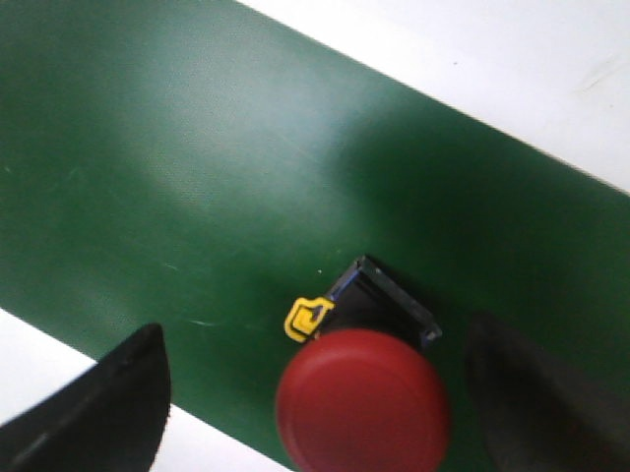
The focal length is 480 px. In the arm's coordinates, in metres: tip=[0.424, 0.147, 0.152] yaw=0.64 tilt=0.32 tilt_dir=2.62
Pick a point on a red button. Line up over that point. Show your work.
Red button: at (361, 405)
Spot straight below the gripper: (324, 357)
Gap right in the image ≈ 0.009 m
Gap up in the image ≈ -0.007 m
Image right, in the arm's axes = (cos(yaw), sin(yaw)) = (cos(0.64), sin(0.64)) = (0.802, 0.597)
Image up, in the arm's axes = (-sin(yaw), cos(yaw)) = (-0.597, 0.802)
Move = gap right × image right + gap up × image up = 0.009 × (0.802, 0.597) + (-0.007) × (-0.597, 0.802) = (0.011, 0.000) m
New position = tip + move = (0.424, 0.147) + (0.011, 0.000) = (0.435, 0.147) m
Distance to move = √(0.011² + 0.000²) = 0.011 m
Lined up already (within 0.02 m)? 0.011 < 0.02, so yes
